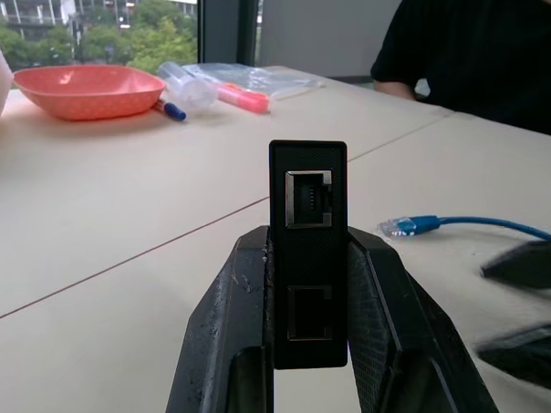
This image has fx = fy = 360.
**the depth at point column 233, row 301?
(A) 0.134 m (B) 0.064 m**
(B)

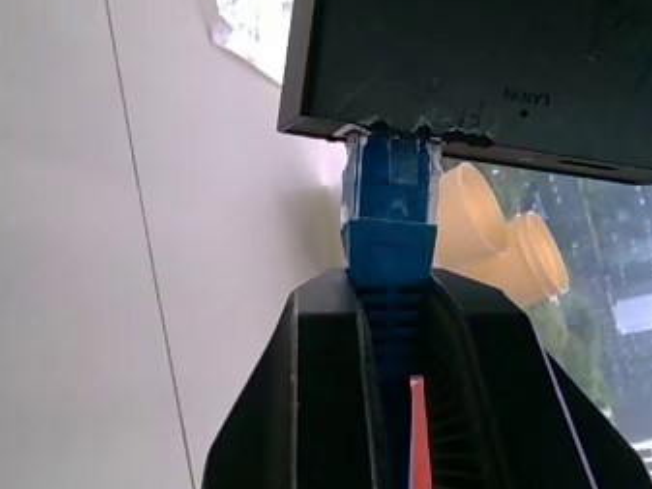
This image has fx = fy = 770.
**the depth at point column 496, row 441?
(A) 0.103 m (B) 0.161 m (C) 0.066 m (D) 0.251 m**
(C)

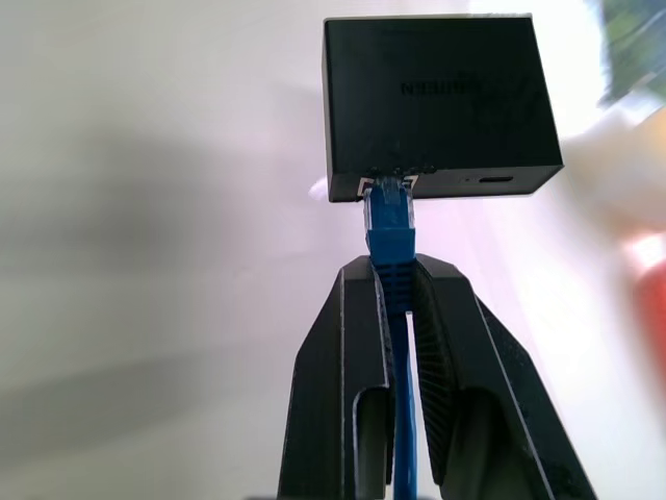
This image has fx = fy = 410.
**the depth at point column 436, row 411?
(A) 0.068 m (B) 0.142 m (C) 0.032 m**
(A)

